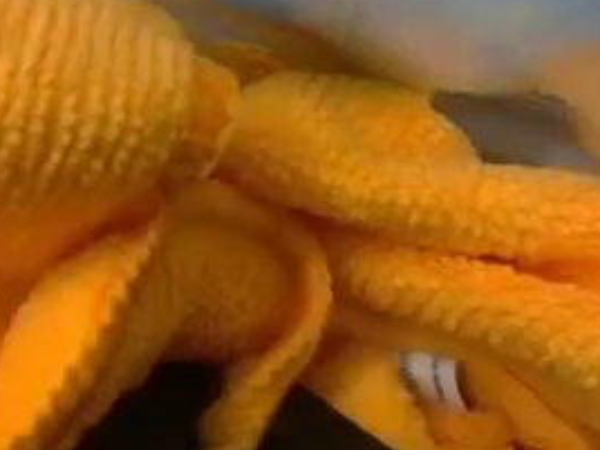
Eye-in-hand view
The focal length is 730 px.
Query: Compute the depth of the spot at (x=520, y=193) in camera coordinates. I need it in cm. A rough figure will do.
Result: 10 cm.
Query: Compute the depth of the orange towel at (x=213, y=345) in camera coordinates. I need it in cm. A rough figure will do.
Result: 9 cm.
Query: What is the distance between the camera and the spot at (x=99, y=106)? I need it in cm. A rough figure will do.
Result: 7 cm.
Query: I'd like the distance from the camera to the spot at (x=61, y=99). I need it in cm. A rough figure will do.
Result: 7 cm.
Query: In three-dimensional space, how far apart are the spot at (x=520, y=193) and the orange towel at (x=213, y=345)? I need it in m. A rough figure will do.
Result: 0.04 m.
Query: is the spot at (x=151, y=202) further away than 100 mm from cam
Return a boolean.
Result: False
